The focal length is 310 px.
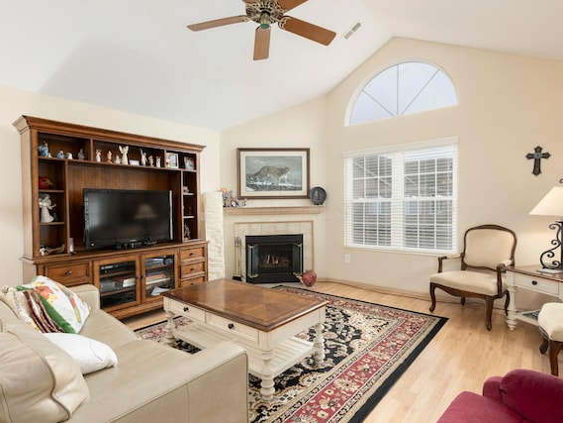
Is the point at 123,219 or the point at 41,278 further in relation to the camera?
the point at 123,219

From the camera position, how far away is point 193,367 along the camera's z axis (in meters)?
1.21

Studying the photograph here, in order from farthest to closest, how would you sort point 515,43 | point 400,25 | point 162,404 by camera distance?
1. point 400,25
2. point 515,43
3. point 162,404

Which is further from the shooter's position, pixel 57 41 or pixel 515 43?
pixel 515 43

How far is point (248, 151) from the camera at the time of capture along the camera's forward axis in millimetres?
5016

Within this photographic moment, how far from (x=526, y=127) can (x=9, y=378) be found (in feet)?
14.7

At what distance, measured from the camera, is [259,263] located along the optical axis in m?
5.05

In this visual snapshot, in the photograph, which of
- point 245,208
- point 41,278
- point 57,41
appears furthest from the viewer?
point 245,208

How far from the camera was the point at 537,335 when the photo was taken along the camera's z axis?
2.92 metres

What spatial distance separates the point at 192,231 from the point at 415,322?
304cm

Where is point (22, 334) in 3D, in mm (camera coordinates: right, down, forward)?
(-873, 413, 1061)

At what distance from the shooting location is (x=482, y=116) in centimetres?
368

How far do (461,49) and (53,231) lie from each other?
16.9 feet

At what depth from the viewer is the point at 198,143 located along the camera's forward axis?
15.5ft

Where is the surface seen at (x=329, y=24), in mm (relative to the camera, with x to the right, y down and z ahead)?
(551, -2122, 3524)

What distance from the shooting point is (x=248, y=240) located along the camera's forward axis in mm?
4992

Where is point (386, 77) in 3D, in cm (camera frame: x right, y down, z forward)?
(154, -197, 456)

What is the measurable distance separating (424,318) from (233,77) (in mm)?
3602

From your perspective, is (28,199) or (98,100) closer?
(28,199)

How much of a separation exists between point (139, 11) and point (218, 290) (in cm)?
247

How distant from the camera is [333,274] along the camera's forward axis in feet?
16.7

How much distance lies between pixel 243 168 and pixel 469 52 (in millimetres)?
3396

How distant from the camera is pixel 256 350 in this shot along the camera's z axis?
7.67ft
